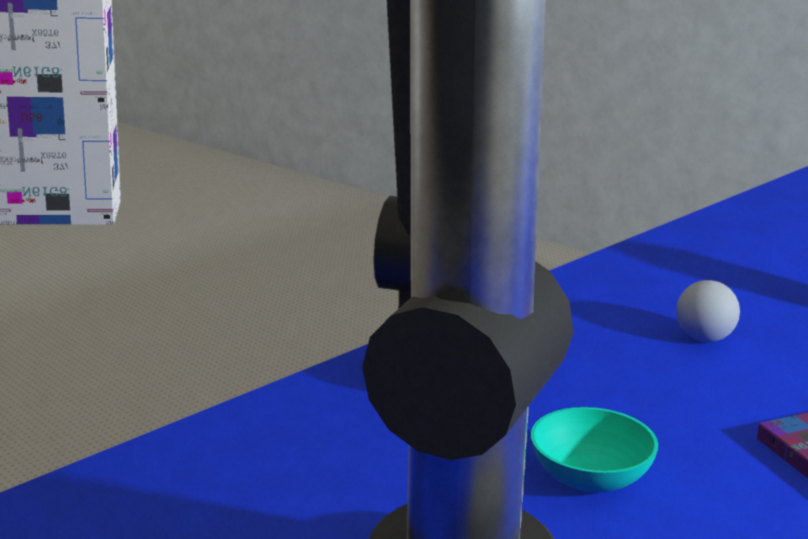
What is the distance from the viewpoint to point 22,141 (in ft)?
3.163

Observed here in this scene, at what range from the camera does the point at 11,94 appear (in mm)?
949

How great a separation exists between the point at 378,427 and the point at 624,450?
22.2 cm

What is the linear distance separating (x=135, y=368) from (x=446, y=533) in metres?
2.336

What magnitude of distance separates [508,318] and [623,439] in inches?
13.10

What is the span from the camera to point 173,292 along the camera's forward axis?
350.0 centimetres

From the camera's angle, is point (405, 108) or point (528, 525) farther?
point (405, 108)

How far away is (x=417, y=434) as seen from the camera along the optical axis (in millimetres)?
801

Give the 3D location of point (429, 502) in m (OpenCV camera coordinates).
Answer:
(0.018, 0.160, 0.841)

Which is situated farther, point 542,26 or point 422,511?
point 422,511

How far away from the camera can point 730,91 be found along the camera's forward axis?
133.31 inches

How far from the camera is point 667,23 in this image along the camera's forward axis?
3439mm

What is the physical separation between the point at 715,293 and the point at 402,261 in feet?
1.146

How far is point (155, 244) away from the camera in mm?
3836

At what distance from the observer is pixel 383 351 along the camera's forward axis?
0.790 m

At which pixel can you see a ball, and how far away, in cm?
(708, 311), 124.9 cm

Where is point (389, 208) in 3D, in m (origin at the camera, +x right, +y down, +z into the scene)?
(-0.014, -0.057, 1.136)

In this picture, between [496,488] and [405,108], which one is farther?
[405,108]
